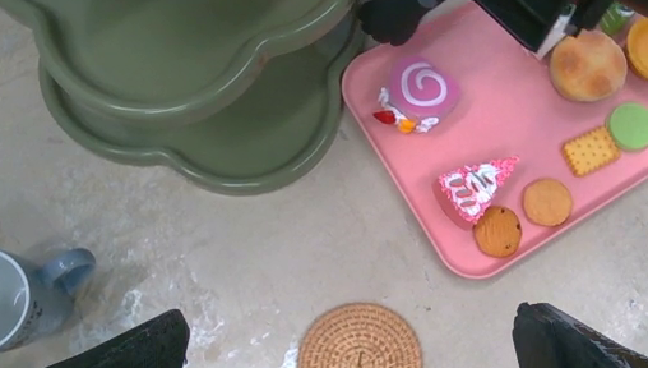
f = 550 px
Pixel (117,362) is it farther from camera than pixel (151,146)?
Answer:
Nope.
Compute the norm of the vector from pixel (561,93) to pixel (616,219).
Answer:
12.2 cm.
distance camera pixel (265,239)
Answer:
46.1 cm.
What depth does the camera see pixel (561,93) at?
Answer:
47.7 cm.
